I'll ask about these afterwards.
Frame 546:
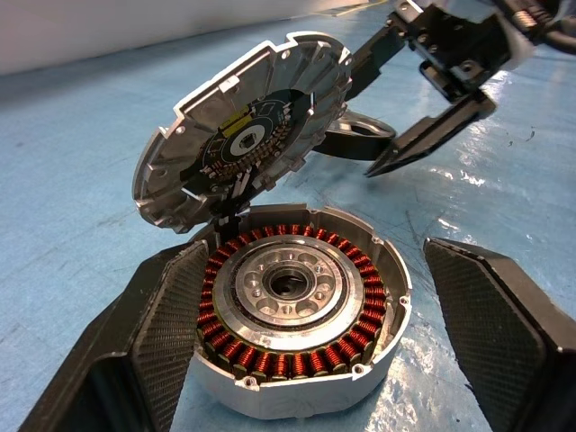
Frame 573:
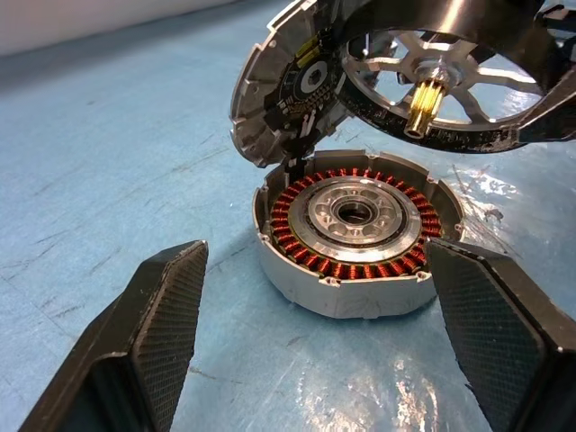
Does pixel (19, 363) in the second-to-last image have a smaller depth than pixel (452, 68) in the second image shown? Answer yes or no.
No

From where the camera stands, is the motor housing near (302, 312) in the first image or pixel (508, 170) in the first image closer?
motor housing near (302, 312) in the first image

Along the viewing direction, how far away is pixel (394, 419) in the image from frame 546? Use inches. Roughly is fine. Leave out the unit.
5

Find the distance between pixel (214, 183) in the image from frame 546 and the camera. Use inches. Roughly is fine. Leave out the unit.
5

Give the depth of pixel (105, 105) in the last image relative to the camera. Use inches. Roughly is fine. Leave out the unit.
11

